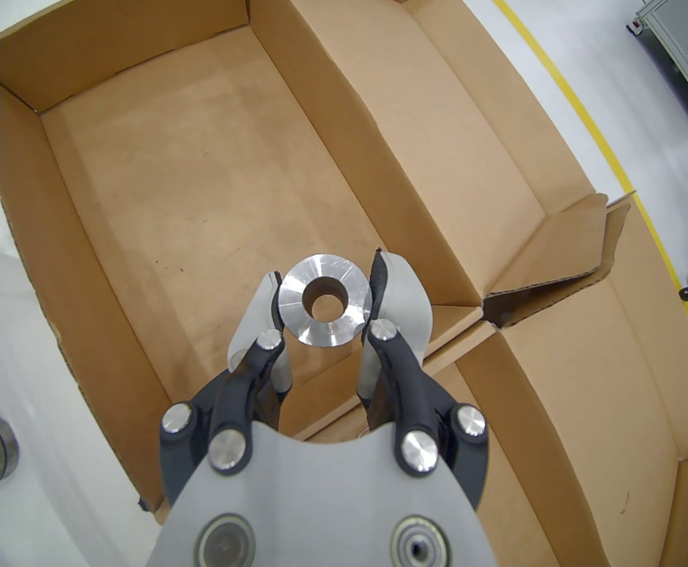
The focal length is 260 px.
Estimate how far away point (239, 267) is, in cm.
19.7
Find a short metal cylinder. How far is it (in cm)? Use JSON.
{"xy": [316, 276], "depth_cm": 10.8}
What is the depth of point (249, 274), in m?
0.197
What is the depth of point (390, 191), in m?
0.174
